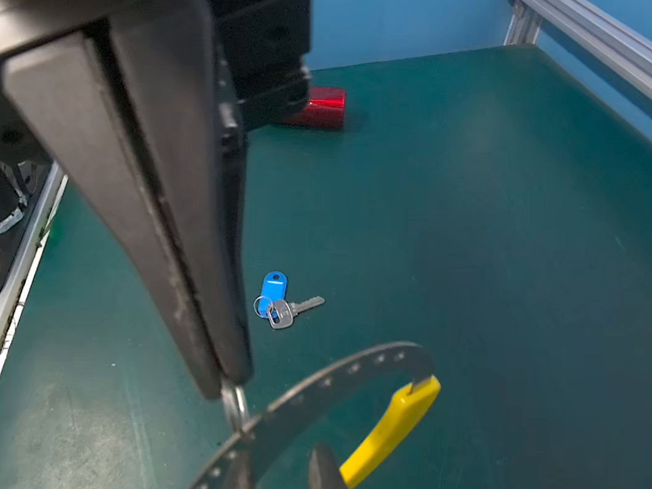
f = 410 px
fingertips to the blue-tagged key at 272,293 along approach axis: 0.268 m
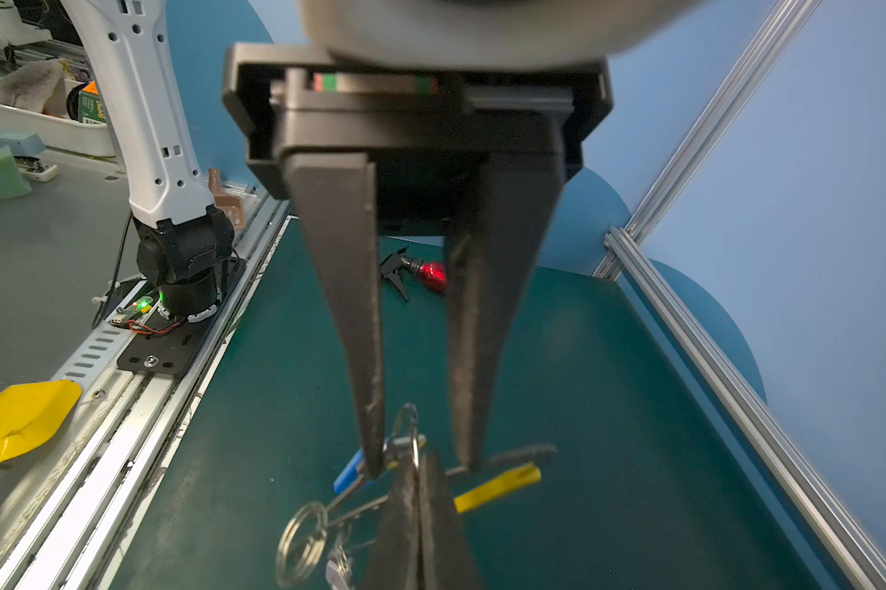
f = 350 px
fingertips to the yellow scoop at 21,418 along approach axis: 0.162 m
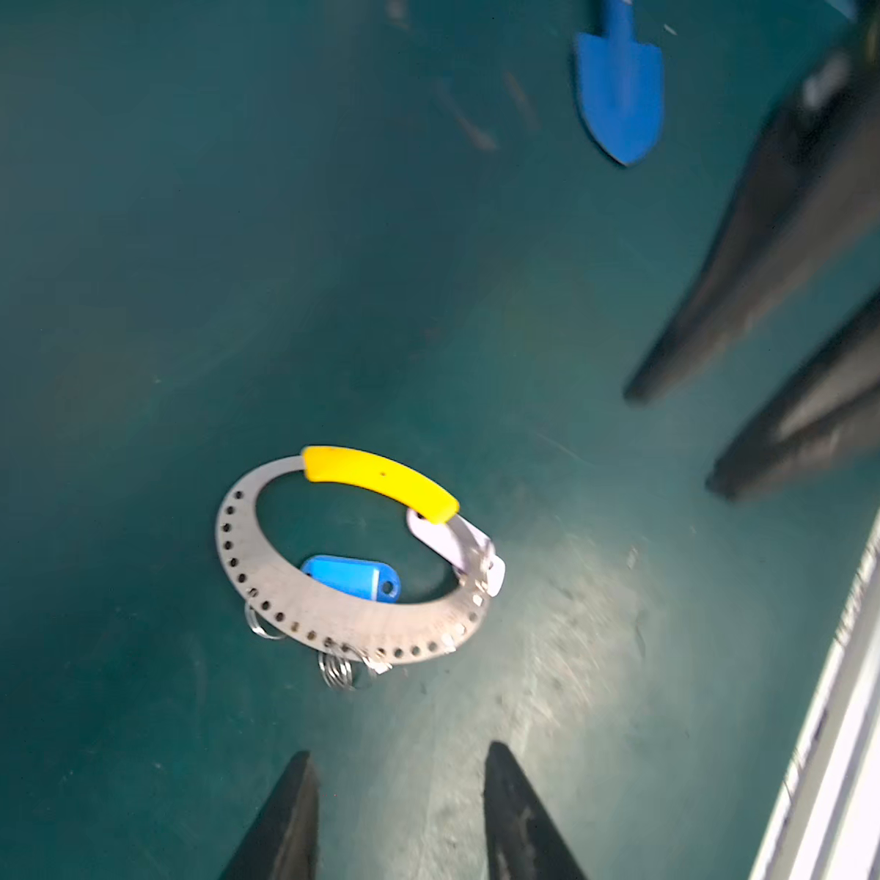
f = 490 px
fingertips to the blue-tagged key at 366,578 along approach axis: 0.125 m
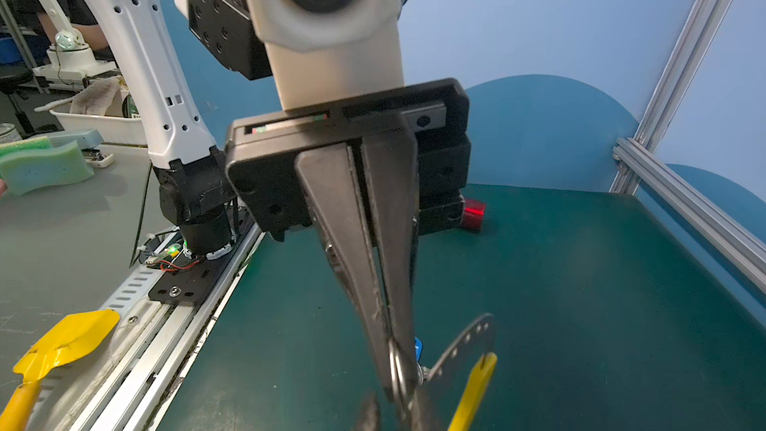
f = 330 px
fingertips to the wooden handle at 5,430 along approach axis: 0.116 m
